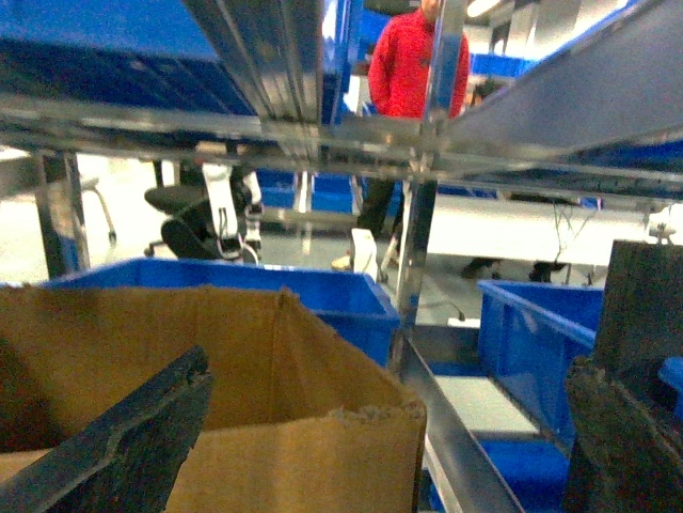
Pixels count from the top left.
- How far does the box located at (312,430) sit from the gripper fingertips? Roughly is fine.
- 12 cm
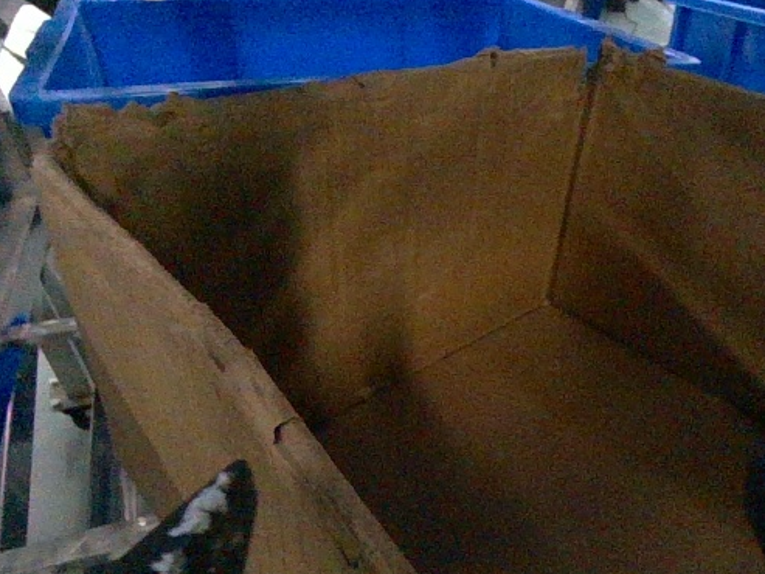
- How far does the box located at (537,297) sit from the gripper fingertips? Roughly is fine.
- 38 cm
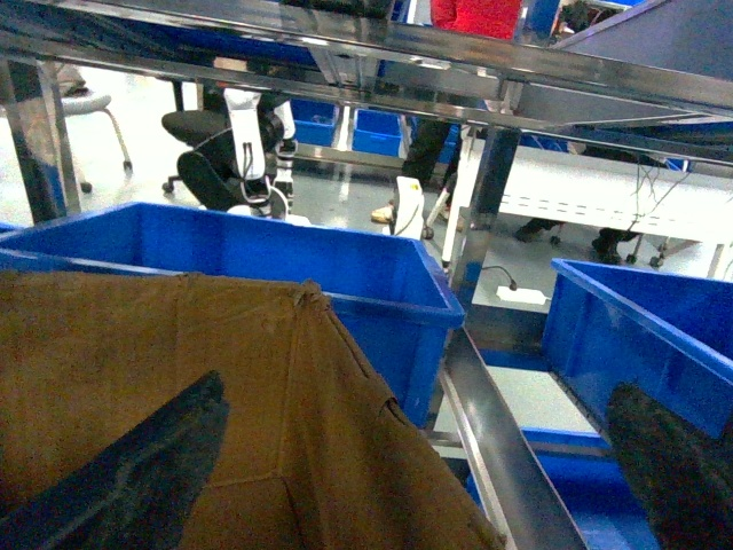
- How far does the box located at (324,466) sit from the gripper fingertips? Roughly is fine.
- 23 cm
